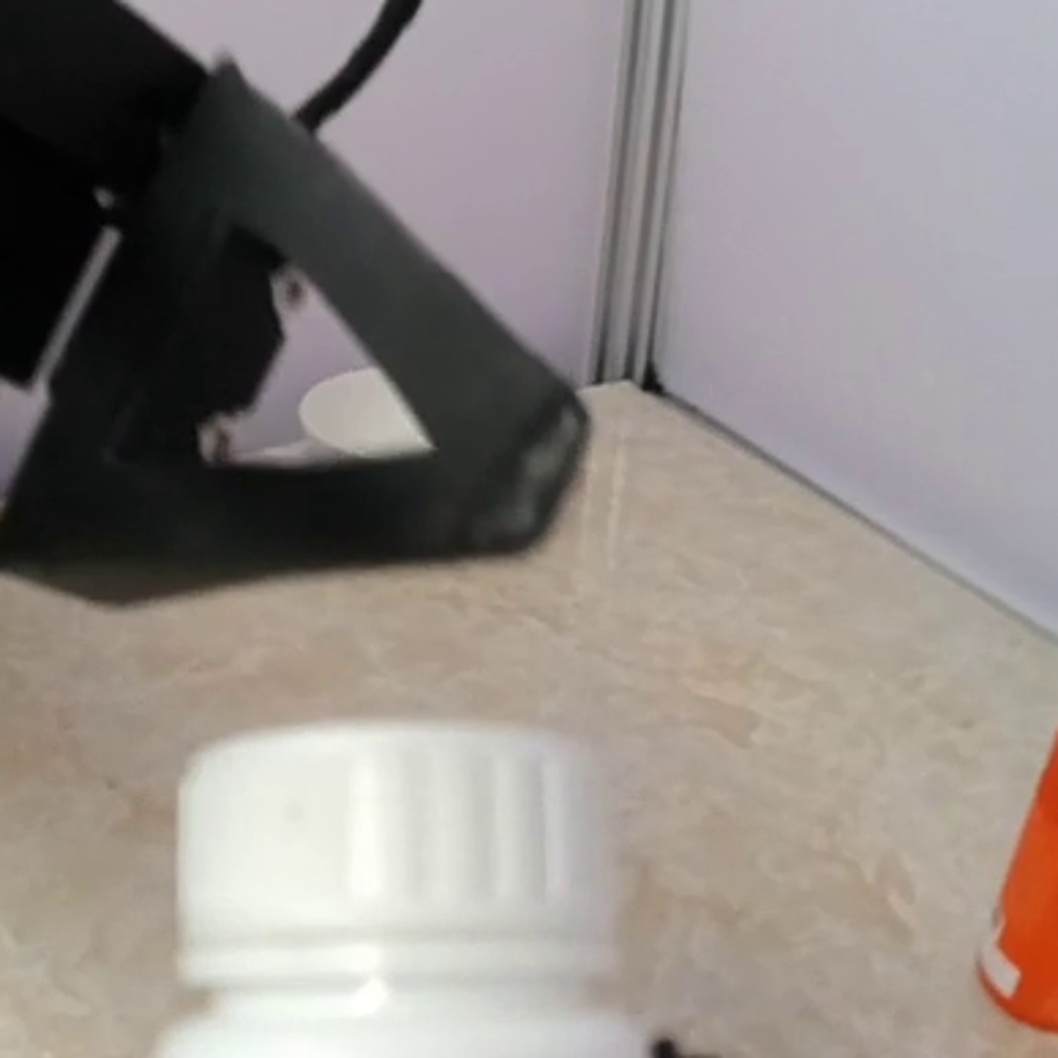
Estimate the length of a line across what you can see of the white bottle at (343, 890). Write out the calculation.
Actual span ≈ 2.7 cm
Opposite edges: (178, 890), (614, 890)
Span in pixels = 614 - 178 = 436 px
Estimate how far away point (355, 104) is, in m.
0.83
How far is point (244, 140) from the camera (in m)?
0.16
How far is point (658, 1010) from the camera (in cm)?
44.3
